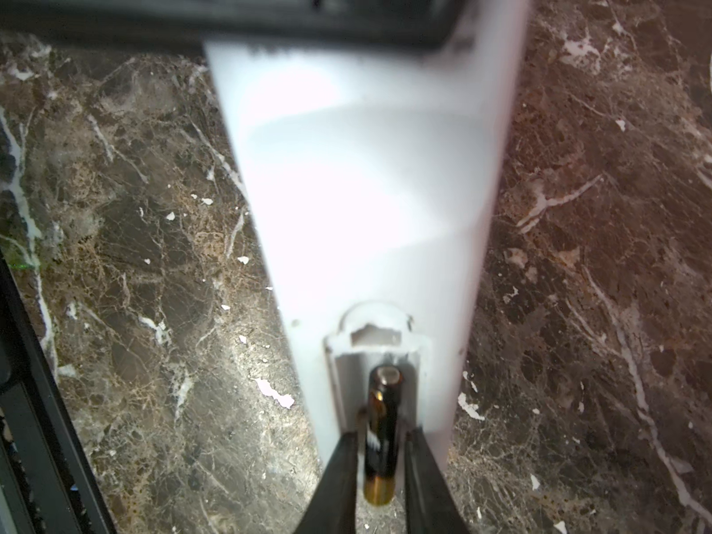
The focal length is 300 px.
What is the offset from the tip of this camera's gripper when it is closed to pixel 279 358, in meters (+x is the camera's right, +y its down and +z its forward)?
(-0.060, 0.008, 0.126)

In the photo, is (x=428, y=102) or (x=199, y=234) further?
(x=199, y=234)

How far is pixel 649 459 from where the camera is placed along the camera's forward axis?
171 millimetres

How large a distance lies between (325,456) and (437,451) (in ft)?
0.117

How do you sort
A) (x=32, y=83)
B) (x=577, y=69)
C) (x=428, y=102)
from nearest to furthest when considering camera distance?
(x=428, y=102) < (x=577, y=69) < (x=32, y=83)

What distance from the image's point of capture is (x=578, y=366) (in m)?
0.187

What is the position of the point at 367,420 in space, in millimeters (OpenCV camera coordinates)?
(4, 42, 85)

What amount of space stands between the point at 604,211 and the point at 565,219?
1.08 inches

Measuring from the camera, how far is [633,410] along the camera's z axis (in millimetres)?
177

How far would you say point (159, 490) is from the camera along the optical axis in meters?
0.216

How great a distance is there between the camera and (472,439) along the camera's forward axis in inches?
7.46

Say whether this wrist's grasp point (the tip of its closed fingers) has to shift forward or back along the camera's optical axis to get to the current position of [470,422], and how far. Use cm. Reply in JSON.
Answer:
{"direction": "forward", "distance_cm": 9.9}

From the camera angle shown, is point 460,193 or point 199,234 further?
point 199,234

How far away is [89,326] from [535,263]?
0.335m

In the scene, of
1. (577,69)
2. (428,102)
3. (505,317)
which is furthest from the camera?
(577,69)

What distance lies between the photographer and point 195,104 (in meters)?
0.263

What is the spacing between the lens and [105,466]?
22.5 centimetres

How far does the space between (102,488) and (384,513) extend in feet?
0.658

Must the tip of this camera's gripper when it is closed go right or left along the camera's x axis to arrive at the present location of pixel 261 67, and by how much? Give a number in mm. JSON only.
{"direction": "left", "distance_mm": 20}

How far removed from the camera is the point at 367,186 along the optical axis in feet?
0.169

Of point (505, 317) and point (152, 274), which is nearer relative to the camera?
point (505, 317)

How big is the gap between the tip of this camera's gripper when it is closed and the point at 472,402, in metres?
0.128

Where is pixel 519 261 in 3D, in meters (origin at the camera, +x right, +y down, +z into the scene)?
(0.116, -0.003, 0.203)

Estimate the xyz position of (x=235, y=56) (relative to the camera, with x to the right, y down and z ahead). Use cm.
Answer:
(-1.7, -2.7, 4.4)

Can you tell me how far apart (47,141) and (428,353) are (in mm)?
364

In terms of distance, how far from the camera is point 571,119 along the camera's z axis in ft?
0.702

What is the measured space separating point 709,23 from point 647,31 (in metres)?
0.045
